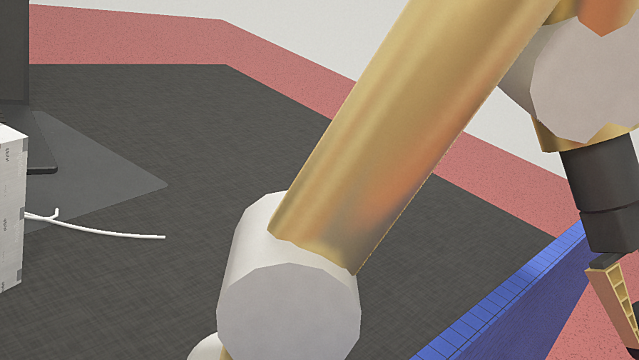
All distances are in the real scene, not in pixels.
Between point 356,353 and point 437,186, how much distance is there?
604mm

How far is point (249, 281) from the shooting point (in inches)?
15.18

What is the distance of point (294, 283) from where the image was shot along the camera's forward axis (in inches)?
15.24

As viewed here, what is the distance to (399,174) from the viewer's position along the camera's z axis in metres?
0.374

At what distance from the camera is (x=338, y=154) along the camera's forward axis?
0.381 meters

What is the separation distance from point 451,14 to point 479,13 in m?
0.016

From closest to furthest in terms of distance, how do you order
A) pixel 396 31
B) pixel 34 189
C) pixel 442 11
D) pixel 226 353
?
pixel 442 11
pixel 396 31
pixel 226 353
pixel 34 189

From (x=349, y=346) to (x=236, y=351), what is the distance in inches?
3.36

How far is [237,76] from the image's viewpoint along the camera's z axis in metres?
1.496

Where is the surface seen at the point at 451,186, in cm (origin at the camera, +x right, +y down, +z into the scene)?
(28.3, 1.5, 116.9)

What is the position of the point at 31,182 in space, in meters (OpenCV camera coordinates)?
(-0.398, 0.003, 0.753)

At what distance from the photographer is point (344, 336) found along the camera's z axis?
0.408 meters

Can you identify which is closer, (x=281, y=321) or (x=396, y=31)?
(x=396, y=31)

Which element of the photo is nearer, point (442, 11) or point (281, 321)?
point (442, 11)

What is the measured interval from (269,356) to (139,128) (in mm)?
707

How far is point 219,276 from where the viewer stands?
2.218ft

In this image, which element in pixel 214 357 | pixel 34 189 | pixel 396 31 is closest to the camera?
pixel 396 31

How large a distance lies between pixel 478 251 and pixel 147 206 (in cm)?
54.5

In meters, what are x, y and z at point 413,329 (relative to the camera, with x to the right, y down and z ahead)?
(0.119, 0.187, 0.683)

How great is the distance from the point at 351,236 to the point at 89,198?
498 mm

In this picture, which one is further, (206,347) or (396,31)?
(206,347)

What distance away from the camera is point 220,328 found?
0.402 metres

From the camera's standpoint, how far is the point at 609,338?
2.416 m
